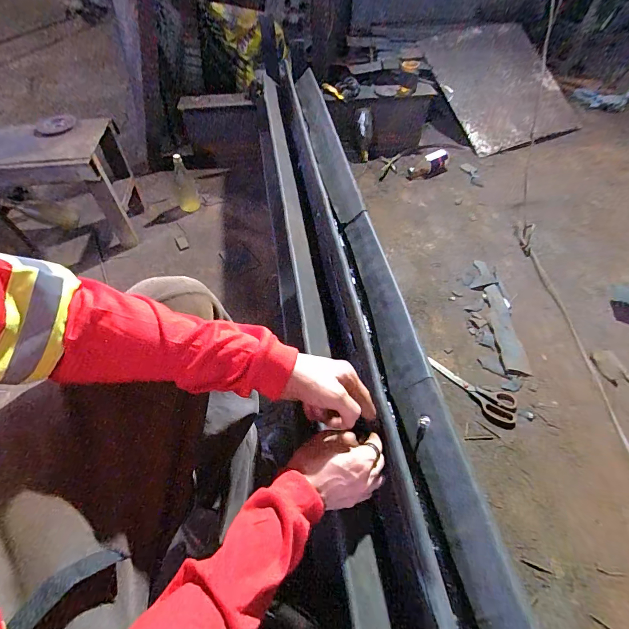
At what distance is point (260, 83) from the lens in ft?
4.07

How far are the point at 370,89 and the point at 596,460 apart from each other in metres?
1.32

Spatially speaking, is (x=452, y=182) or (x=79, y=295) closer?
(x=79, y=295)

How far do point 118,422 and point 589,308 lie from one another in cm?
110.4

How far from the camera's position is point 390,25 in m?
1.53

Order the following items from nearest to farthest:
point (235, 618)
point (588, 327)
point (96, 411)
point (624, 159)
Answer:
point (235, 618), point (96, 411), point (588, 327), point (624, 159)

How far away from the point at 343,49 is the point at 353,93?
44.0 cm

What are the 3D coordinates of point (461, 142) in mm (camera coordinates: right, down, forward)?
(599, -699, 1382)

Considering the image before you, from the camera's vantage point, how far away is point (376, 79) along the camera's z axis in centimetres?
149.6

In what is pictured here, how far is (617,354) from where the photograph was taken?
32.23 inches

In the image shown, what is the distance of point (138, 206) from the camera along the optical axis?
1.21 m

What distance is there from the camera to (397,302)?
1.835 ft

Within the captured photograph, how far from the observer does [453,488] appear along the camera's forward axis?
0.40 metres

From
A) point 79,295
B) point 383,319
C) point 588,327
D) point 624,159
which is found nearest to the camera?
point 79,295

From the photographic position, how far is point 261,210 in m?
1.23

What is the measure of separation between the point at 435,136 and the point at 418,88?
0.19 m

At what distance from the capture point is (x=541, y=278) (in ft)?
3.25

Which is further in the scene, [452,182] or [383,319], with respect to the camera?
[452,182]

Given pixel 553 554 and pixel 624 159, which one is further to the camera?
pixel 624 159

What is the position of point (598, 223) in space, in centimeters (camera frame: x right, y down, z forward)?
(92.0, -29.4, 110.1)

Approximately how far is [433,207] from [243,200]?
688 millimetres

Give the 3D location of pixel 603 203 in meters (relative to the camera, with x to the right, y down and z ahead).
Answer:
(0.996, -0.381, 1.170)

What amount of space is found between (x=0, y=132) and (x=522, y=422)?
1.47m
